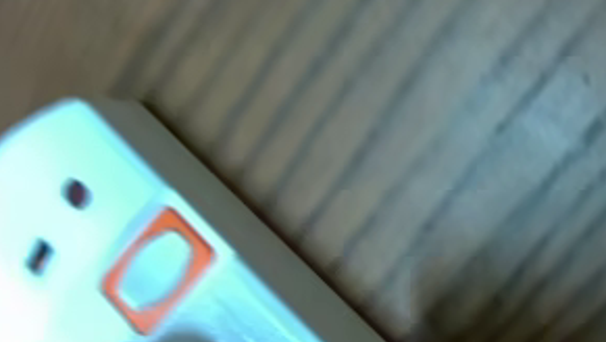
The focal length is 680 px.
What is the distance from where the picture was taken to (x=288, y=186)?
0.468 ft

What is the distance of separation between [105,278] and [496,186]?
7.7 centimetres

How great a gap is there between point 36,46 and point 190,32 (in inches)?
1.91

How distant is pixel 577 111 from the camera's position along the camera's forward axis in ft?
0.374

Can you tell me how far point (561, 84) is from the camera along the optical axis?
11.5 cm

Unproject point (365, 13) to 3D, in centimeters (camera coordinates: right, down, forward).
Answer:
(1.2, -3.1, 13.1)

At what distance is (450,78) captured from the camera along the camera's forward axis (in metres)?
0.124

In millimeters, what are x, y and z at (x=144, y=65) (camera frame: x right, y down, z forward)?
(-36, -24, 158)

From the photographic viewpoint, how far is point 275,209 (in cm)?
14.5

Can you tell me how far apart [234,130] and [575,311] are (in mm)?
78

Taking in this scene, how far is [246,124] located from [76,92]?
0.050m

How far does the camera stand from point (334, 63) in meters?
0.135

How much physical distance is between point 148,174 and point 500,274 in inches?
2.76

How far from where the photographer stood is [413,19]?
12.7 centimetres

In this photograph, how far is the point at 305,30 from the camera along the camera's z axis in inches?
5.42

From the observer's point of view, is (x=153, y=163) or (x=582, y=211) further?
(x=153, y=163)

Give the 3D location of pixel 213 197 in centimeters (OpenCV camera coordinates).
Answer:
(-1.8, 0.5, 14.0)

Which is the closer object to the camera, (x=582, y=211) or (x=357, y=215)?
(x=582, y=211)

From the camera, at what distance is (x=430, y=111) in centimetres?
12.6
